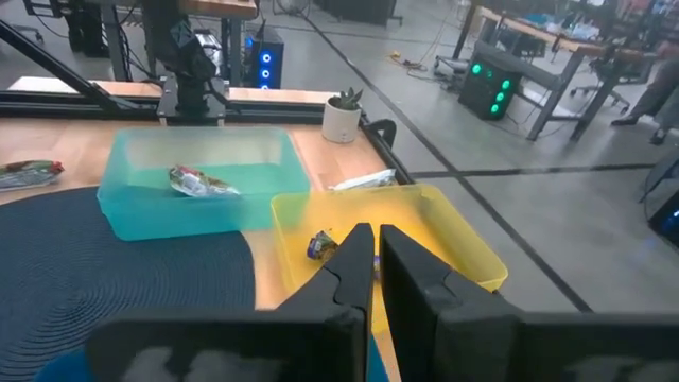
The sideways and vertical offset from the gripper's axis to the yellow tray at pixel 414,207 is 4.2 inches to the right and 6.4 inches down.
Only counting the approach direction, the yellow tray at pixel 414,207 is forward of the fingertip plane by 15.8 inches.
